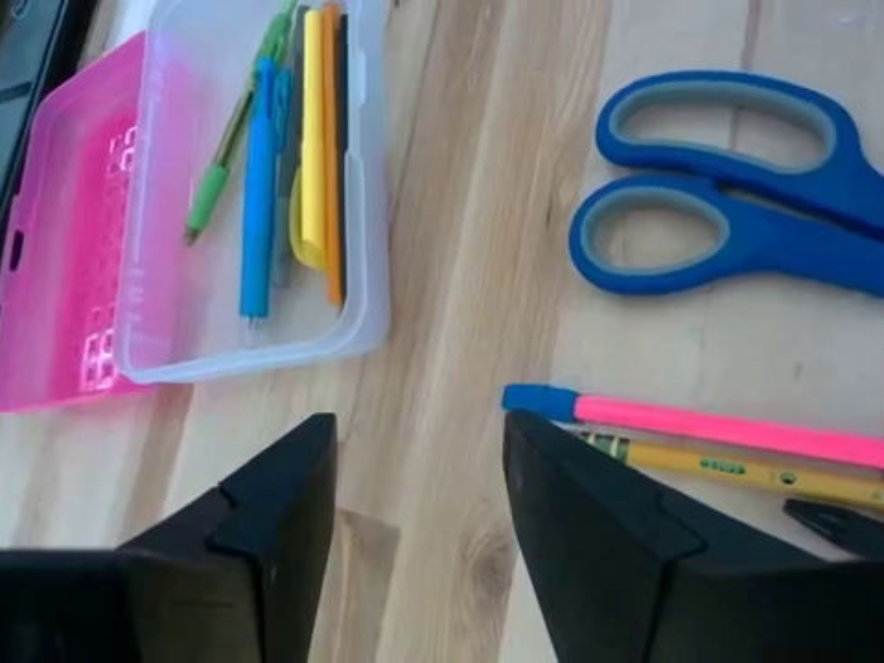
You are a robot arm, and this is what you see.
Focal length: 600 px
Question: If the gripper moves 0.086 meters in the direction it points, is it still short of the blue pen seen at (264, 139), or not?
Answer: Yes

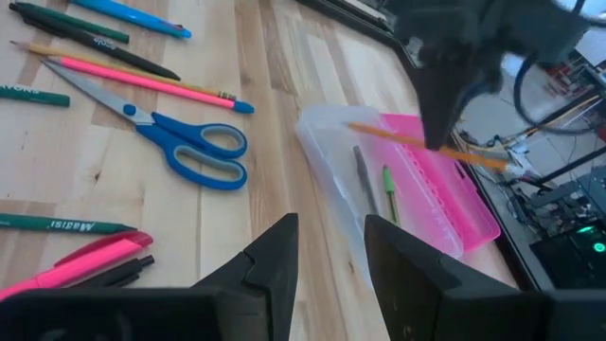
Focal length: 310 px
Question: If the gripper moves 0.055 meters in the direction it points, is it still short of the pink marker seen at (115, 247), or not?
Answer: Yes

